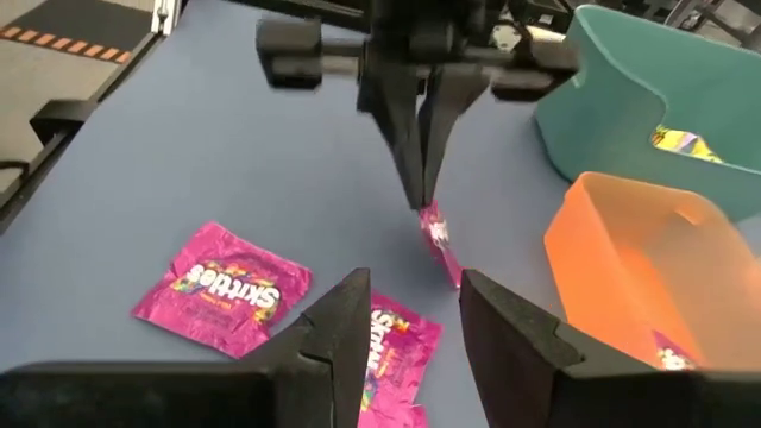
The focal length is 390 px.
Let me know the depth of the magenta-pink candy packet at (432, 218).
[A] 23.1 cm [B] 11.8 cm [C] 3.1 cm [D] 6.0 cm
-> [A]
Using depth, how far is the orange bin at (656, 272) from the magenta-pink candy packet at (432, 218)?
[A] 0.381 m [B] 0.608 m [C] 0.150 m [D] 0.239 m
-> [D]
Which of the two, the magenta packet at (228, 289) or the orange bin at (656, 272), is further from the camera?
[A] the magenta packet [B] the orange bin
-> [B]
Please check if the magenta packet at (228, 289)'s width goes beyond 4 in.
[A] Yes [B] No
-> [B]
